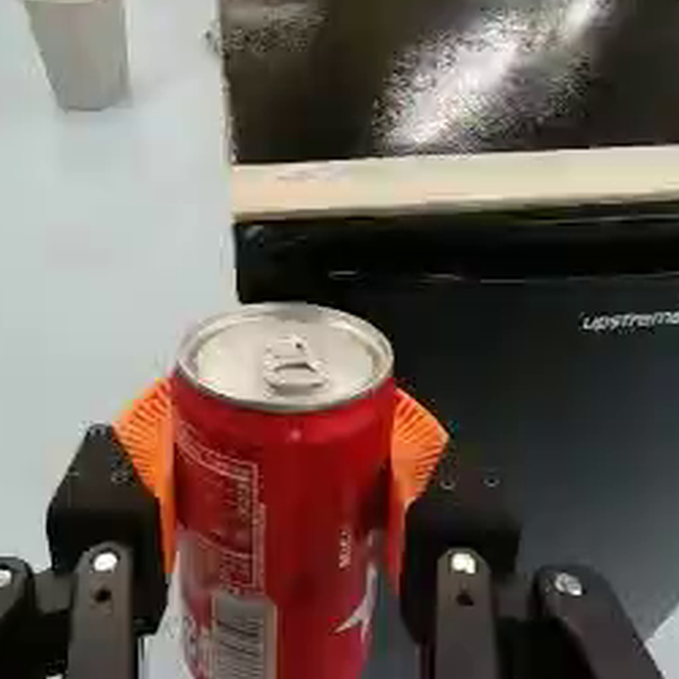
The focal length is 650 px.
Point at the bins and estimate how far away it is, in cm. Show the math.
Position in the image: (80, 39)
Edge pixels: (35, 41), (125, 37)
Size in pixels = √((125 - 35)² + (41 - 37)²) = 90 px
Actual size ≈ 27.5 cm
Distance = focal length × actual size / size in pixels = 650 × 27.5 / 90 = 198.6 cm
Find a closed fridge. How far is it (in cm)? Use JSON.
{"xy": [617, 406], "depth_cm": 44.5}
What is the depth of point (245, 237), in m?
0.366
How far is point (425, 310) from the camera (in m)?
0.376
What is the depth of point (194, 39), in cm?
271.5
